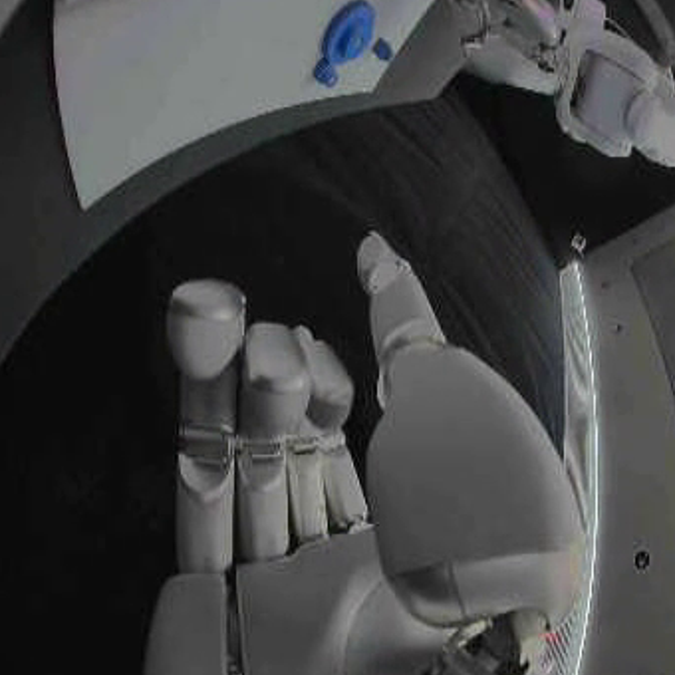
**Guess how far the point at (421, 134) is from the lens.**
Looking through the camera, the point at (421, 134) is about 1284 mm away.

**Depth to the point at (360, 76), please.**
The distance between the lens and the point at (360, 76) is 297 mm.

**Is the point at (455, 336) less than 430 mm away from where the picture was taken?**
No.

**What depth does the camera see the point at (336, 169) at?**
In camera coordinates, the point at (336, 169) has a depth of 840 mm.

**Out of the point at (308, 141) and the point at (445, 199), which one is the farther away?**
Of the point at (308, 141) and the point at (445, 199), the one sitting further away is the point at (445, 199).

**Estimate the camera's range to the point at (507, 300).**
The camera sees the point at (507, 300) at a depth of 1260 mm.

